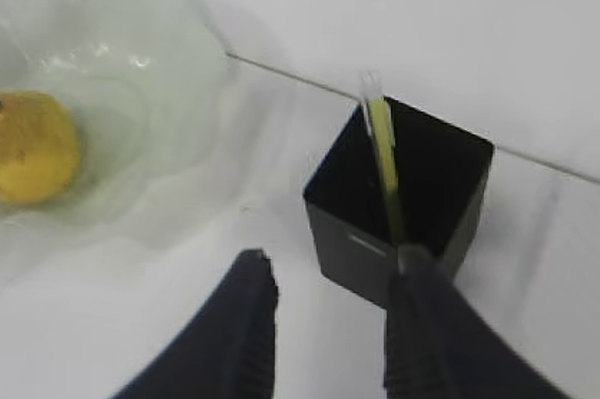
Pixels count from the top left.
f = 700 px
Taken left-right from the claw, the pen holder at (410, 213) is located 56 mm right.
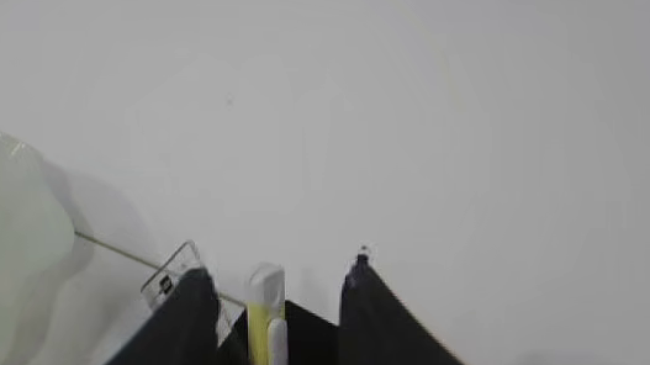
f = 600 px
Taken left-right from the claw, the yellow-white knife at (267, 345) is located 2 mm left.
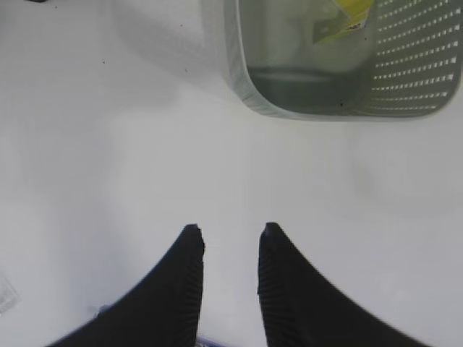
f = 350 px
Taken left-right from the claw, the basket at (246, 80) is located 12 mm right.
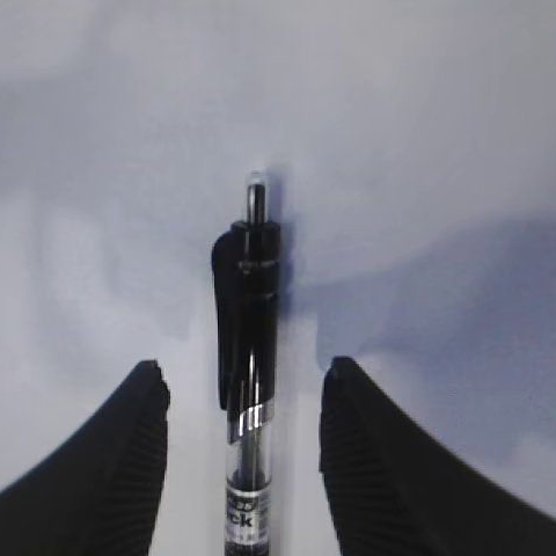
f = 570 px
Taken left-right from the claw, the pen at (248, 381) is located 2 mm right.
